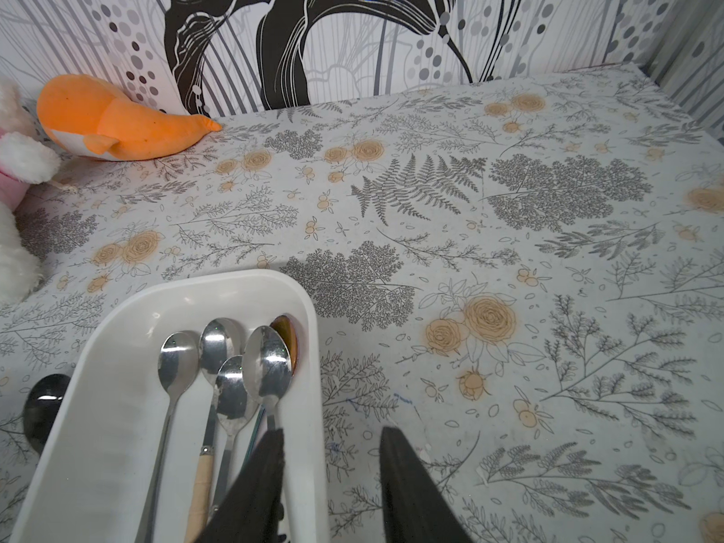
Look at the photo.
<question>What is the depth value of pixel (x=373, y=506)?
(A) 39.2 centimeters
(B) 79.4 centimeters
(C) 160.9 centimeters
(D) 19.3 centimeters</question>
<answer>(D) 19.3 centimeters</answer>
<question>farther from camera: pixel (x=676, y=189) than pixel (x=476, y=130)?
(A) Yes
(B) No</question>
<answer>(B) No</answer>
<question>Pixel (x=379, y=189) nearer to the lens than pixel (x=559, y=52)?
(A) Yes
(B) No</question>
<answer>(A) Yes</answer>
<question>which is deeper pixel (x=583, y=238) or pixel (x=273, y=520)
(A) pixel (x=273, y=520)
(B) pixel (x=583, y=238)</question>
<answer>(B) pixel (x=583, y=238)</answer>
